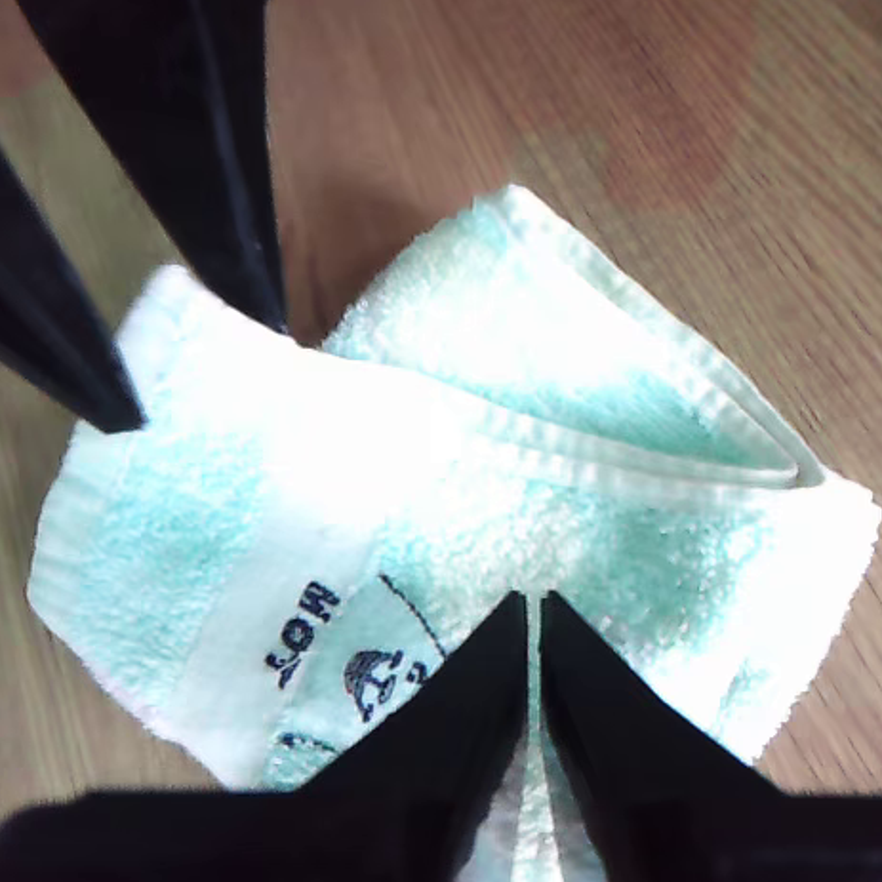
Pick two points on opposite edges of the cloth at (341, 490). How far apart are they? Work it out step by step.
Physical span ~ 14.7 cm
Endpoints: (45, 509), (819, 461)
Apparent span = sqrt((819 - 45)**2 + (509 - 461)**2) = 775 px
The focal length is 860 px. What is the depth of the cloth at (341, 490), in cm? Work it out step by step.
Distance = focal length * physical span / apparent span = 860 * 14.7 / 775 = 16.3 cm
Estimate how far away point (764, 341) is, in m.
0.197
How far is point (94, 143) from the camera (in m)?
0.241
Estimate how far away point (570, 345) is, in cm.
16.5
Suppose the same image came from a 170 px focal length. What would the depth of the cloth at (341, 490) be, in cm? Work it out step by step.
Distance = focal length * physical span / apparent span = 170 * 14.7 / 775 = 3.2 cm
